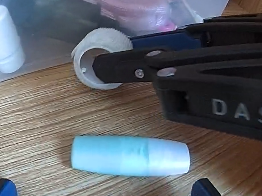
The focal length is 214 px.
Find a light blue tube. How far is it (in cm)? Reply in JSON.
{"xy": [129, 155], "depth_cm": 11.9}
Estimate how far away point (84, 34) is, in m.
0.152
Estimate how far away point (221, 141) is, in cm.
14.7
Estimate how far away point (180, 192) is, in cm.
12.3
